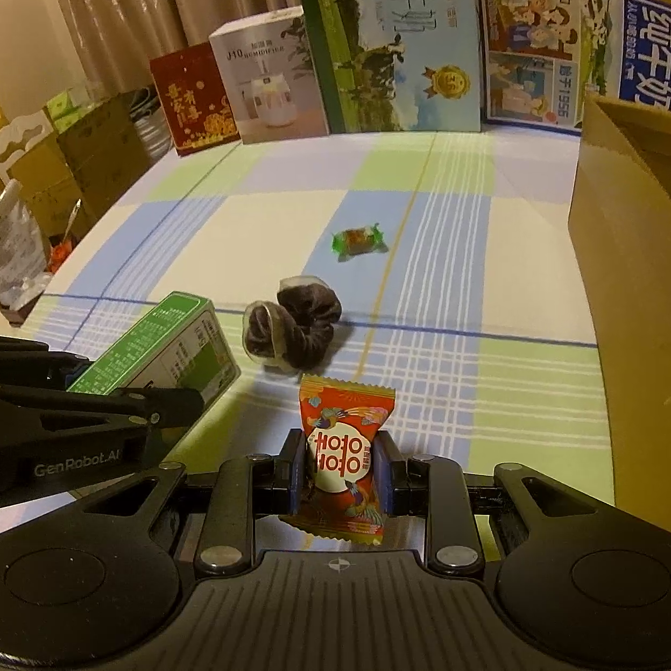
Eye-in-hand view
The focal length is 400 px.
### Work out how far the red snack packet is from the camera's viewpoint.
5.4in from the camera.

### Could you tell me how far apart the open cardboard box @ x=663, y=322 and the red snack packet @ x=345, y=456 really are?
roughly 5.9in

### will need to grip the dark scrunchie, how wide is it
Maybe 2.4in.

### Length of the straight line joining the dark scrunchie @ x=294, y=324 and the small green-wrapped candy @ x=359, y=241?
Roughly 4.7in in a straight line.

